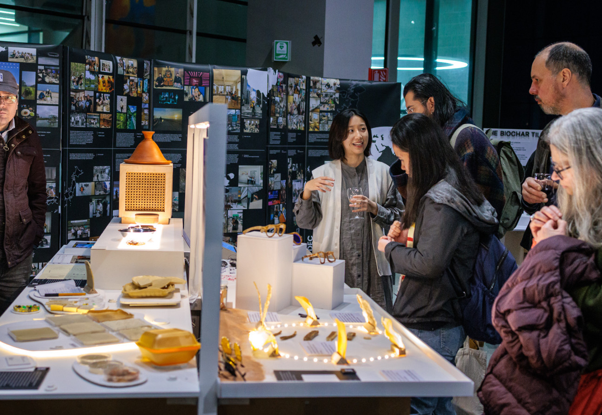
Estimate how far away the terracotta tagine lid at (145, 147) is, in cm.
331.2
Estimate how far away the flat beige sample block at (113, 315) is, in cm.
211.0
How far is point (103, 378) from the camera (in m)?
1.565
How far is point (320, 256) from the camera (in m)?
2.408
